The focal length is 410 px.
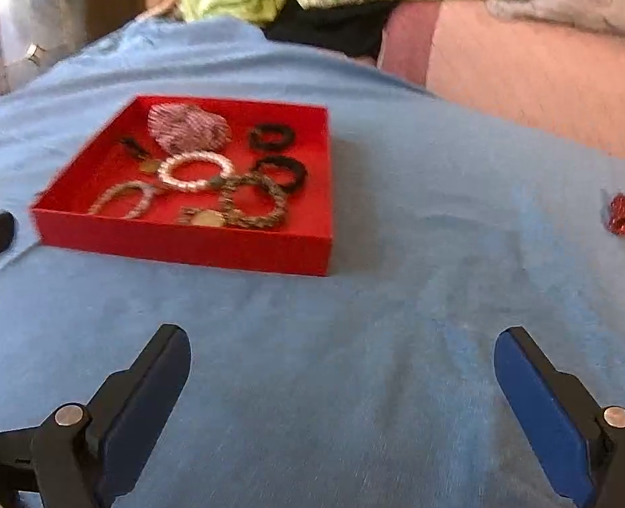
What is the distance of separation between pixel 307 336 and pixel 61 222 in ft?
0.659

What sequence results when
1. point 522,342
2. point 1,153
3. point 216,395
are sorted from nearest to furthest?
point 522,342
point 216,395
point 1,153

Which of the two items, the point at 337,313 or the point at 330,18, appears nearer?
the point at 337,313

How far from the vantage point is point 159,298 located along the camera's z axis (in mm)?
264

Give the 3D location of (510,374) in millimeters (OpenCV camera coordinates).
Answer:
(54, 34, 101)

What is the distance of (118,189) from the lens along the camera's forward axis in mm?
339

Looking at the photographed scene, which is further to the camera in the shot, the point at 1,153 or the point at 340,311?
the point at 1,153

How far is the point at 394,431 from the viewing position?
7.94 inches

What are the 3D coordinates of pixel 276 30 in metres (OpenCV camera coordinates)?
(-0.077, -0.432, 0.716)

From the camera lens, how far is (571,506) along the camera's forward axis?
156mm

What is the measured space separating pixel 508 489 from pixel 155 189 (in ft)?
1.139

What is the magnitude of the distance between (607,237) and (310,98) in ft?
1.386

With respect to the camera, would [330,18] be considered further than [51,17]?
No

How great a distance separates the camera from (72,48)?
931 millimetres

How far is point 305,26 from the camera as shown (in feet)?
2.345

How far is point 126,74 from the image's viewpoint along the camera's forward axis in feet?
1.786

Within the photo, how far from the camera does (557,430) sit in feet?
0.239

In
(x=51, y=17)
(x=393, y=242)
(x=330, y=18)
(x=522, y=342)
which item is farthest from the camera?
(x=51, y=17)

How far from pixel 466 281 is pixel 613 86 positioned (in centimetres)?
51.7

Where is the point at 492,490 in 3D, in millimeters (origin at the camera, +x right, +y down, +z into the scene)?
(88, 123, 171)

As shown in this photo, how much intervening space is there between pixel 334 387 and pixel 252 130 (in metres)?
0.309

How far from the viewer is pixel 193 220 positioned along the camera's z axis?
1.047 ft

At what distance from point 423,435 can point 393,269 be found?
0.440 ft
